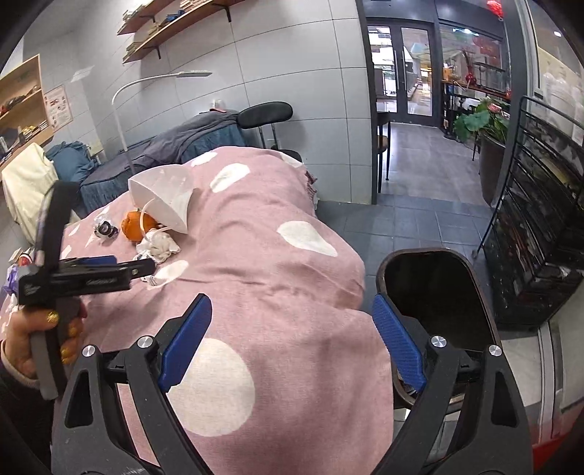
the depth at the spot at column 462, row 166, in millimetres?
The camera is 1971 millimetres from the spot at column 462, row 166.

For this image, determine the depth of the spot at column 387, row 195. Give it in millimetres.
1479 millimetres.

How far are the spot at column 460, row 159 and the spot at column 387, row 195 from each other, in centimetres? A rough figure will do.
It comes to 172 centimetres.

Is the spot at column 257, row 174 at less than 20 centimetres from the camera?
No.

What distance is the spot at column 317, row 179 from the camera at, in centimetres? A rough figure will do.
144 centimetres.

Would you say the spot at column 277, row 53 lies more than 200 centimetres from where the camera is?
No.

